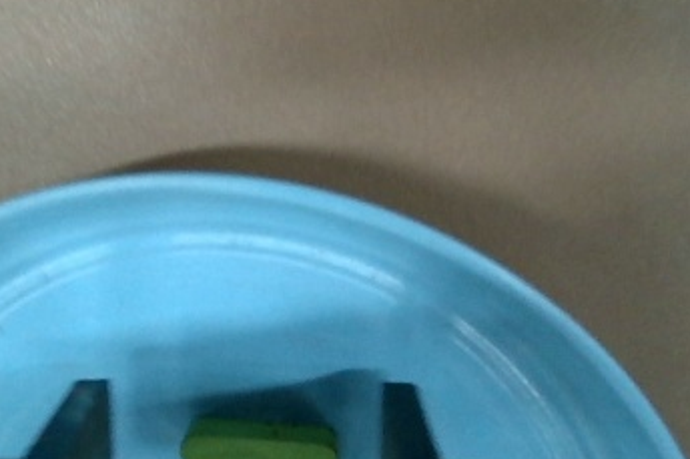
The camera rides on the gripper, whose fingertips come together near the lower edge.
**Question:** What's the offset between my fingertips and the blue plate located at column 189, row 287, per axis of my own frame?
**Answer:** 11 mm left, 35 mm up, 1 mm forward.

